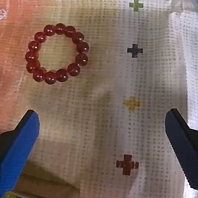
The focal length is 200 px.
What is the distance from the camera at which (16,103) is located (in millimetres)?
197

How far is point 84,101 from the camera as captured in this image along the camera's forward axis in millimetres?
194

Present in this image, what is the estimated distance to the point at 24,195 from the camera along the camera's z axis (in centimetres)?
11.2

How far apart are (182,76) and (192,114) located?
0.040 meters

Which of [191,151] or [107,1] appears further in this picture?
[107,1]

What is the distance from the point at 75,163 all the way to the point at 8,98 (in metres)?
0.098

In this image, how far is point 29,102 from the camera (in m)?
0.197

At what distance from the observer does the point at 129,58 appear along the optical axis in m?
0.199

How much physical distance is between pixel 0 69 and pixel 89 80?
10.7 centimetres

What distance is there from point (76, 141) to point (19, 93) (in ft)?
0.257

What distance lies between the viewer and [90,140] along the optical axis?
0.184 metres

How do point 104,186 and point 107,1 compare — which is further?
point 107,1

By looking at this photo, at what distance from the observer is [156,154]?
0.556ft

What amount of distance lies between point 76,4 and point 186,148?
0.198 metres

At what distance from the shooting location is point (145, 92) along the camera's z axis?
0.615 feet

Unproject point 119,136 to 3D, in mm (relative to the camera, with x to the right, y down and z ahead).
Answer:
(19, 35, 180)

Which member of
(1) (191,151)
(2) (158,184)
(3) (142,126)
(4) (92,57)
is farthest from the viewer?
(4) (92,57)

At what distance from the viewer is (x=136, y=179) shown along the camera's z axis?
165 millimetres

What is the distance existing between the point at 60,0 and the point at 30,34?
0.182ft

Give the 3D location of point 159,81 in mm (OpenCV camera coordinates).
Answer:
(60, -16, 186)

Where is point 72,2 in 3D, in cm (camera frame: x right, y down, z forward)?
(-3.3, -11.4, 21.3)

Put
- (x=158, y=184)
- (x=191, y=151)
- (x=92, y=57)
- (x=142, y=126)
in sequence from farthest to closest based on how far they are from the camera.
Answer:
(x=92, y=57) > (x=142, y=126) > (x=158, y=184) > (x=191, y=151)
